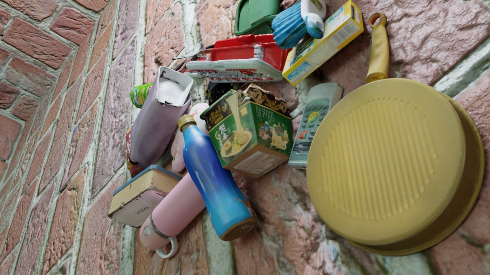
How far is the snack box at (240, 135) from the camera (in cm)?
68.2
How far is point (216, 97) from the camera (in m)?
0.816
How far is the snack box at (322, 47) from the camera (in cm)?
68.4
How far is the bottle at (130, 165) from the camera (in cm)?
108.1
